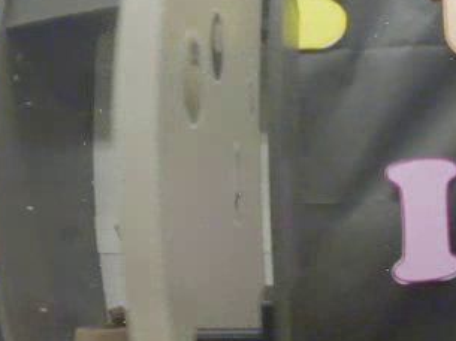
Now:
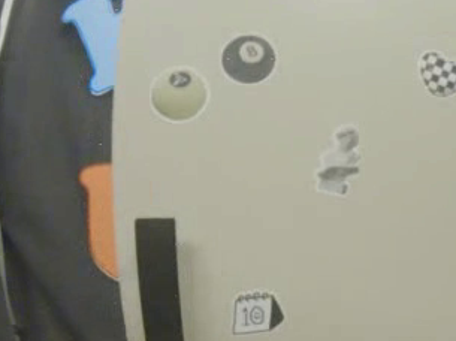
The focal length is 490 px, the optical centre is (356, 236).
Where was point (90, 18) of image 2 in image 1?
out of view
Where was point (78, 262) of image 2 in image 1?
out of view
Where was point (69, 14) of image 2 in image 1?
out of view
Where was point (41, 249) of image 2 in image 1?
out of view
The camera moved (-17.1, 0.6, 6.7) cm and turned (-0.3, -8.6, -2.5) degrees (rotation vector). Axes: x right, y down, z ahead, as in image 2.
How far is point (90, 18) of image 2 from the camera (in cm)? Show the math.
Same point in image 1: out of view, so can't triangulate
Depth ~ 99.8 cm
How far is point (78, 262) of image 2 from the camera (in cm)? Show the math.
Same point in image 1: out of view, so can't triangulate
Depth ~ 103.7 cm
